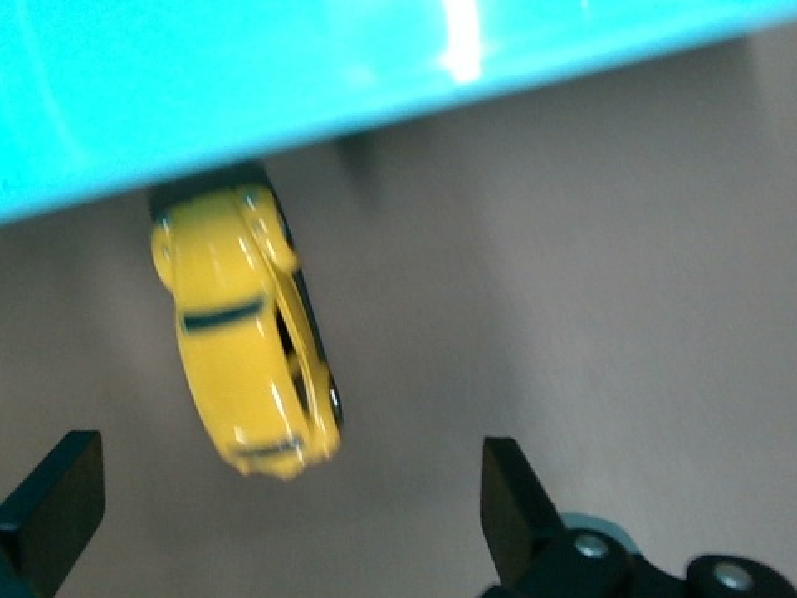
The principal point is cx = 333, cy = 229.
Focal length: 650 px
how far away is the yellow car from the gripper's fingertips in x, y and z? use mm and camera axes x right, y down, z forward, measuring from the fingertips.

(-27, -54, 53)

